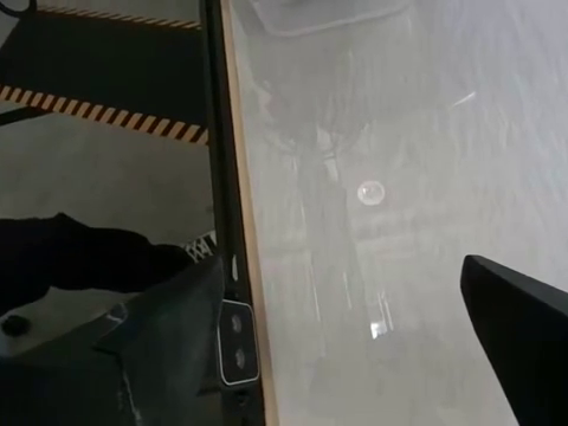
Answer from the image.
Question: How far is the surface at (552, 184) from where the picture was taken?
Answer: The surface at (552, 184) sits about 8.6 in away.

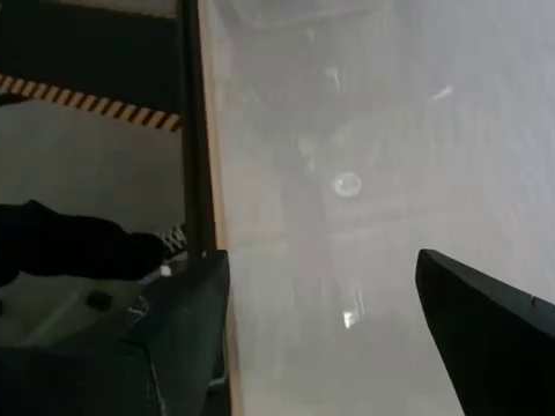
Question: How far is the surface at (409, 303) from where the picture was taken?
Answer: The surface at (409, 303) sits about 8.3 in away.

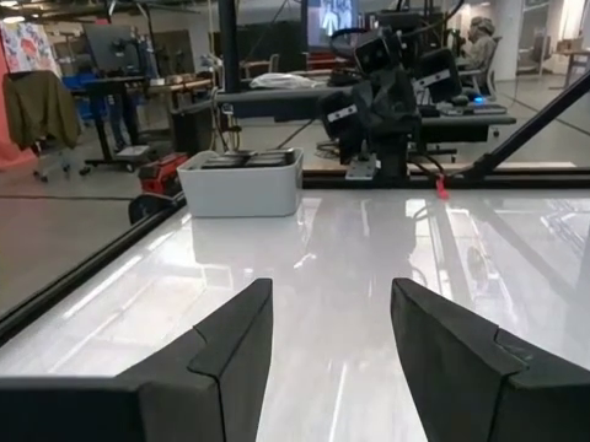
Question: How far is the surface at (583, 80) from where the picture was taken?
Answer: The surface at (583, 80) sits about 23.8 in away.

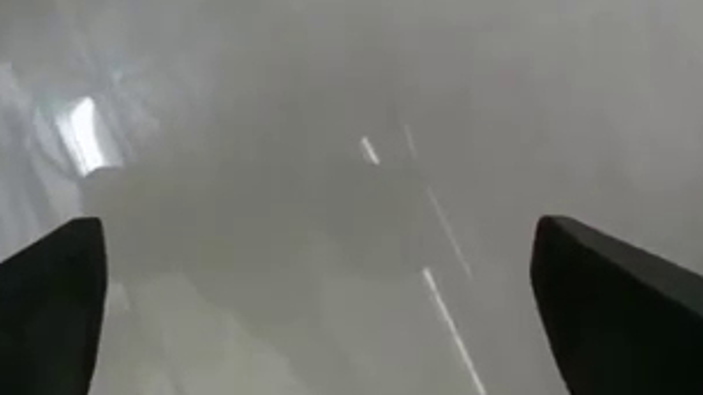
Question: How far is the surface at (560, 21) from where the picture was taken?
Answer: The surface at (560, 21) sits about 9.4 in away.

